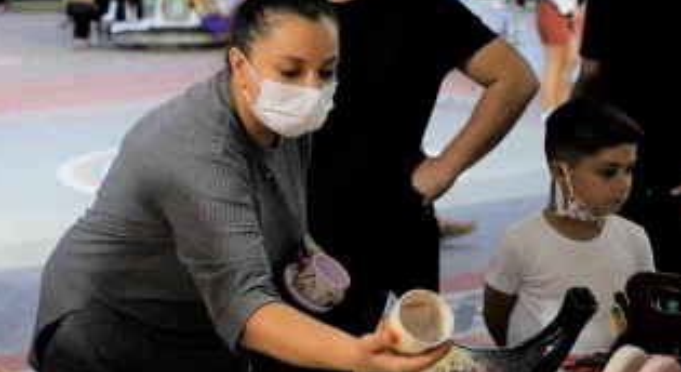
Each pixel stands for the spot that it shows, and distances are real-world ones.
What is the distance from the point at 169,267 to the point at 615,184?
1021 mm

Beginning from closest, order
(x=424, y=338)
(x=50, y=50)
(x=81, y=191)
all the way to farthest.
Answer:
(x=424, y=338)
(x=81, y=191)
(x=50, y=50)

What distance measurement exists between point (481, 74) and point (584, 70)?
0.37m

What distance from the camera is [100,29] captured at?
16.9 m

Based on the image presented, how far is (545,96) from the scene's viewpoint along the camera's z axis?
9960mm

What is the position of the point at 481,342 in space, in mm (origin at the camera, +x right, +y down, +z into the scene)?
(481, 539, 4481)

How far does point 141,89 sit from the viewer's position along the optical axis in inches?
467

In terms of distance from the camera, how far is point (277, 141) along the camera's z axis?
215 centimetres

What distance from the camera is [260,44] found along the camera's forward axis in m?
2.01

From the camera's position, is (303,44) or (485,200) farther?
(485,200)

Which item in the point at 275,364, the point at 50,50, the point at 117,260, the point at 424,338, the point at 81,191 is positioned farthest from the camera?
the point at 50,50

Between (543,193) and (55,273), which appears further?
(543,193)

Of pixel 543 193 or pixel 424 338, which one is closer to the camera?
pixel 424 338

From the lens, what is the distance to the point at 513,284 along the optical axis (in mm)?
2666

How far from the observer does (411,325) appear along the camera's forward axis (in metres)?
1.74

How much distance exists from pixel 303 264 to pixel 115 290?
0.32 metres

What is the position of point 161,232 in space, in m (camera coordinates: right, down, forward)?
(-0.29, 0.08, 2.08)

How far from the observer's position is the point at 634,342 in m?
2.14

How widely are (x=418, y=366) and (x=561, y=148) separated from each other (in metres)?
1.06

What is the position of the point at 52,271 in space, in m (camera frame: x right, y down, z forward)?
(-0.51, 0.15, 2.24)

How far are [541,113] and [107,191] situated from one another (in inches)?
330

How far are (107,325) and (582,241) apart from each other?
104 cm

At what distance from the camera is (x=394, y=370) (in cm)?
175
